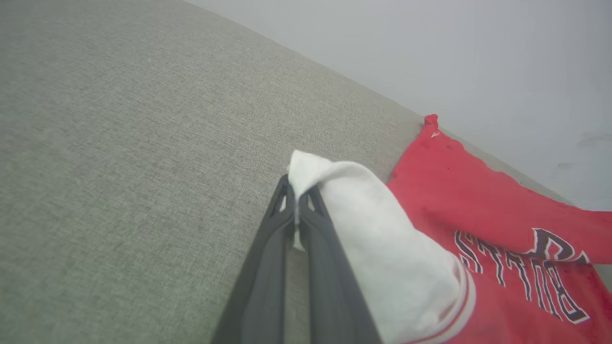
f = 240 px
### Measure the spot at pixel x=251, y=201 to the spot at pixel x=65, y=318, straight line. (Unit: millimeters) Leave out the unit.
107

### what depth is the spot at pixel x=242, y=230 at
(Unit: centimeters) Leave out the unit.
14.9

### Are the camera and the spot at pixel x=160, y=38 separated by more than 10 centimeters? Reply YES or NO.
YES

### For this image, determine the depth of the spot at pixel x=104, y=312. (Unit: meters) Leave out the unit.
0.103

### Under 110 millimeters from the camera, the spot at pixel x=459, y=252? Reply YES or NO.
NO

